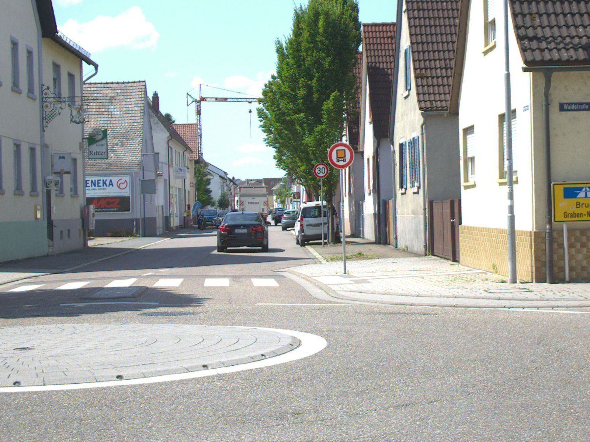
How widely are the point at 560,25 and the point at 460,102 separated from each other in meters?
13.6

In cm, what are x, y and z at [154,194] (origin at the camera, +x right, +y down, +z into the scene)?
(-824, -155, 7441)

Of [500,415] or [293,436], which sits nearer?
[293,436]

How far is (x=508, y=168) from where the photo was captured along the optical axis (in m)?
25.2

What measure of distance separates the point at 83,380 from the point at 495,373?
3.48 meters

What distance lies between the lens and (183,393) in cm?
997

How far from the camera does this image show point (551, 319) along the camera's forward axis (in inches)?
620

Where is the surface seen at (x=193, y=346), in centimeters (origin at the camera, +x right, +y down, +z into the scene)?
(-101, 124, 1258)

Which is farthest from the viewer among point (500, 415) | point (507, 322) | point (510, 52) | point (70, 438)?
point (510, 52)

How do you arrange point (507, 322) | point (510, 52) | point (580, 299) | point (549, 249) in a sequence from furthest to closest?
point (510, 52), point (549, 249), point (580, 299), point (507, 322)

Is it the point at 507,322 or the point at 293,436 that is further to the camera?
the point at 507,322

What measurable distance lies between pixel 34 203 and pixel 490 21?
20283mm

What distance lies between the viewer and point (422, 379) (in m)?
10.6

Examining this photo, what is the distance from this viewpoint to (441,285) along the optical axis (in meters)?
22.9

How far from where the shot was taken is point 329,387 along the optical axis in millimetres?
10128

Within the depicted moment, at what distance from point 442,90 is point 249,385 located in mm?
26614

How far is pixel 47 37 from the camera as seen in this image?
148ft

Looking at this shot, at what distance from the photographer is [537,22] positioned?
2229 centimetres

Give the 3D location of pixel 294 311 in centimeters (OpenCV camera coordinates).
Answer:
(-1, 129, 1807)

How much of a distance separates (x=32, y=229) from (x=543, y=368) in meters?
32.4

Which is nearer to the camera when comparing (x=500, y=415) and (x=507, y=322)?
(x=500, y=415)

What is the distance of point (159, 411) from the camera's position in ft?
29.9

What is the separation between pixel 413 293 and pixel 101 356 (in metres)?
9.94
